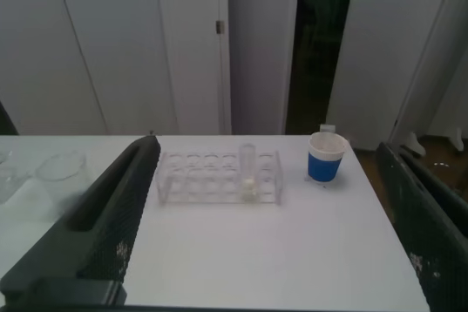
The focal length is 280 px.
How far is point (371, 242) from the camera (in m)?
0.49
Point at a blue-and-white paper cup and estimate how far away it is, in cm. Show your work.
Location: (328, 148)
Edge pixels: (325, 181), (327, 133)
Span in pixels = √((327 − 325)² + (181 − 133)²) = 48 px
Real span ≈ 10.1 cm
Depth = focal length × real span ÷ span in pixels = 280 × 10.1 ÷ 48 = 58.9 cm
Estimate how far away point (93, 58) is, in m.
1.34
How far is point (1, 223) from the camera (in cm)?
52.2
